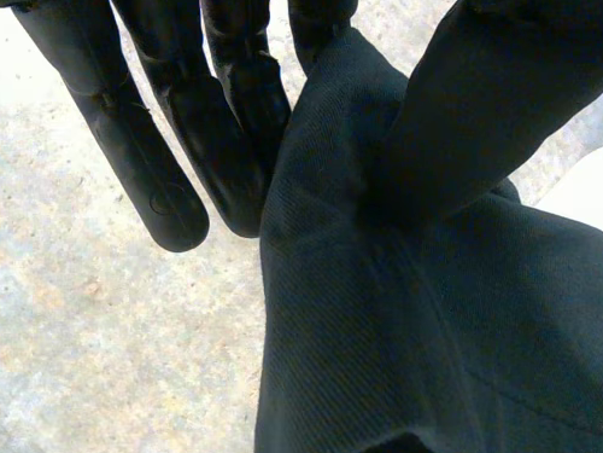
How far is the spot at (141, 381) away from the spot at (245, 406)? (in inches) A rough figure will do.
Best guess: 7 inches.
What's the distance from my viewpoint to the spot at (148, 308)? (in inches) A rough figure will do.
Somewhere near 28 inches.
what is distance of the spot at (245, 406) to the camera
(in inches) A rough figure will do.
30 inches.
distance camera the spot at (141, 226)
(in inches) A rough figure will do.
It's about 29 inches away.
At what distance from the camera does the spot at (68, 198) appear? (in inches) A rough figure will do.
It's 28 inches away.
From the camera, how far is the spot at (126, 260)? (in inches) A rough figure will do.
I'd estimate 28 inches.
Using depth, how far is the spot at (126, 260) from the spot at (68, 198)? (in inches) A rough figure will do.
Around 5 inches.
